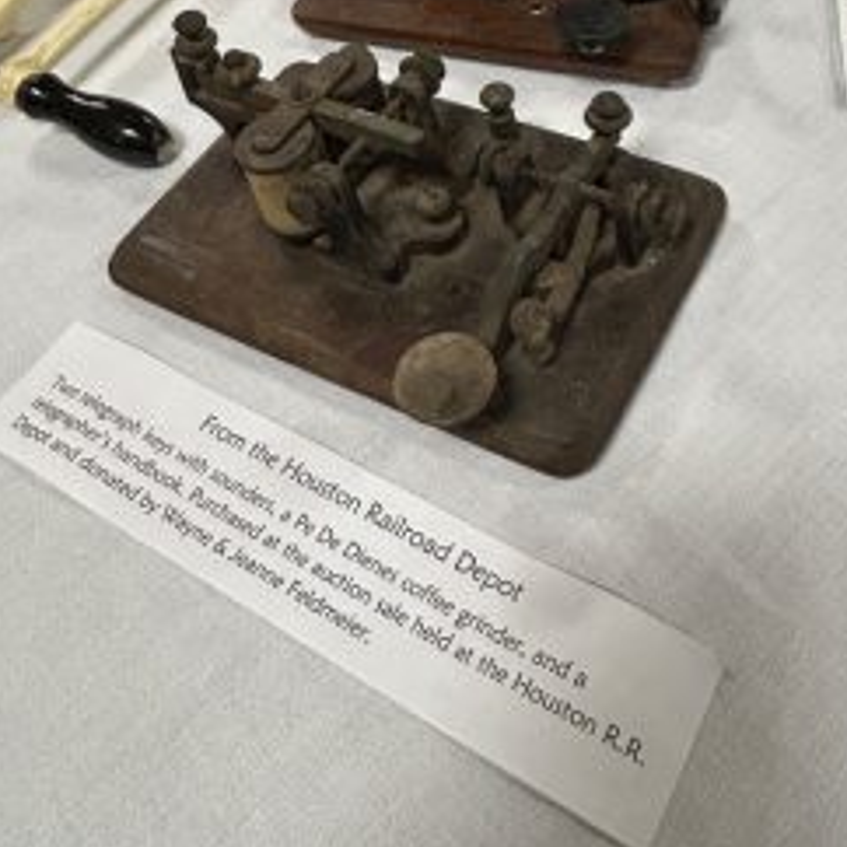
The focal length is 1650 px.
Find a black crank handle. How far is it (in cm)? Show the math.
Position in the image: (96, 120)
Opposite edges: (19, 85), (166, 148)
Apparent span = sqrt((166 - 19)^2 + (148 - 85)^2) = 160 px
Real span: about 7.1 cm
Depth = focal length * real span / apparent span = 1650 * 7.1 / 160 = 73.2 cm
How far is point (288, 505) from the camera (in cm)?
62.1
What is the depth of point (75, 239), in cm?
72.3
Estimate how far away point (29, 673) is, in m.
0.601
